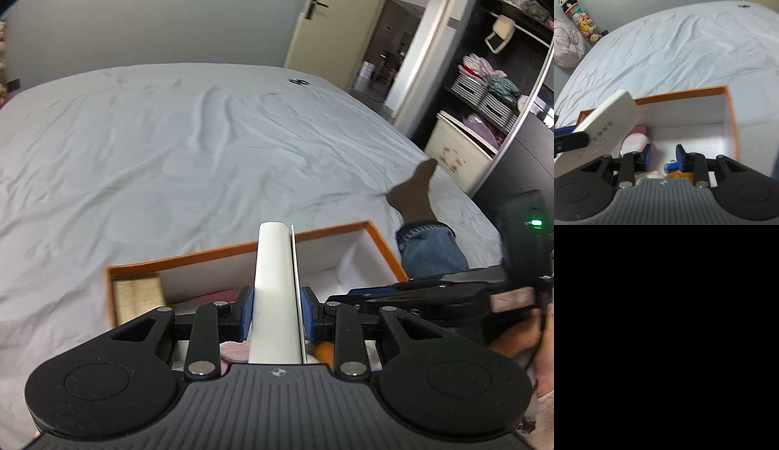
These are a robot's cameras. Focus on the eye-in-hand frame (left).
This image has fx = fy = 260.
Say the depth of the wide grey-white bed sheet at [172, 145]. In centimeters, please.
52.0
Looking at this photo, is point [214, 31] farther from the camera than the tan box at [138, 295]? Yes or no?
Yes.
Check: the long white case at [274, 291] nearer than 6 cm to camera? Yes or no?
No.
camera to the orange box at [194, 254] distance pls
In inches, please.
8.8
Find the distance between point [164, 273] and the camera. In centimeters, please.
22.6
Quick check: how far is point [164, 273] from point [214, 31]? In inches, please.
82.1
